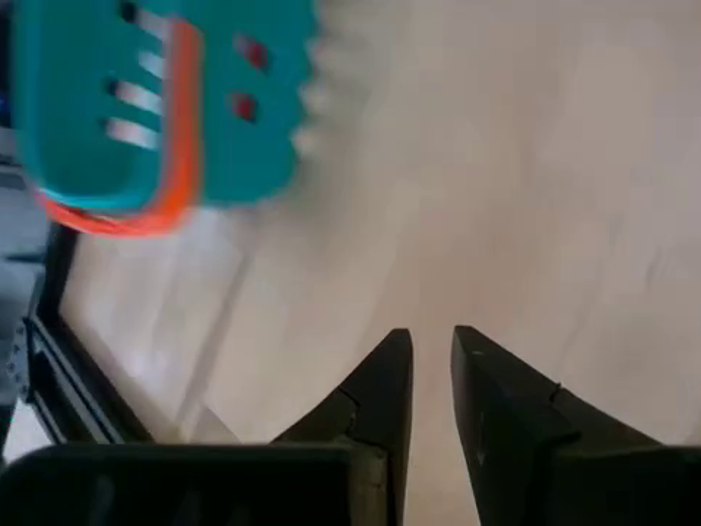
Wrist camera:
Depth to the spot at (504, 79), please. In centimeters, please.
Approximately 20.3cm
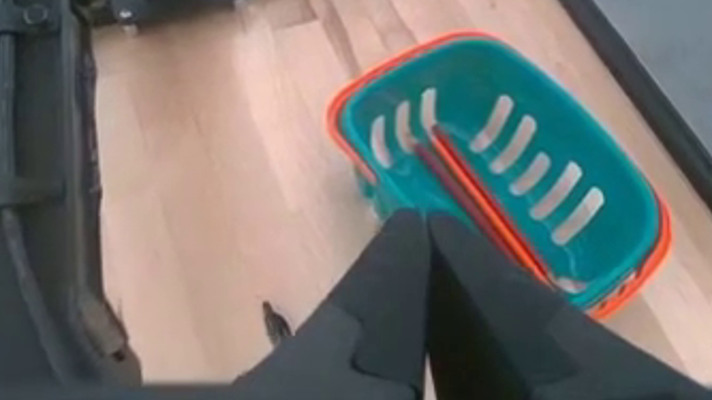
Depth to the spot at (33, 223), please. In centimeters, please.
Approximately 24.3cm
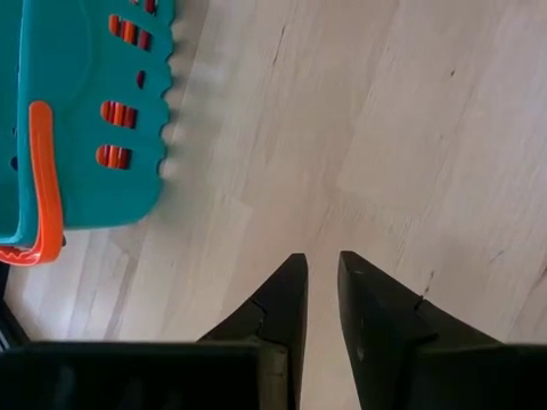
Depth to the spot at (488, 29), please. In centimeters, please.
Approximately 15.2cm
